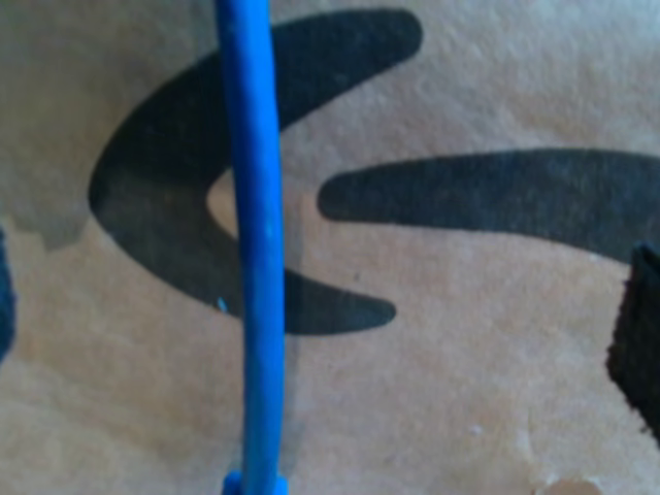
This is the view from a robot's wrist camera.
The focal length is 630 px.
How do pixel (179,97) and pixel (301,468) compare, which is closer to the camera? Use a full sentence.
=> Between pixel (179,97) and pixel (301,468), the lens is nearest to pixel (179,97).
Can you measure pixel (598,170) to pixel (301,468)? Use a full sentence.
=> The real-world distance between pixel (598,170) and pixel (301,468) is approximately 7.4 cm.
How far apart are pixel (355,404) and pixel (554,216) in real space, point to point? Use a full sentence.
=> The distance separating pixel (355,404) and pixel (554,216) is roughly 4.7 cm.
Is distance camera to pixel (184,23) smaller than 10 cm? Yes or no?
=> Yes.
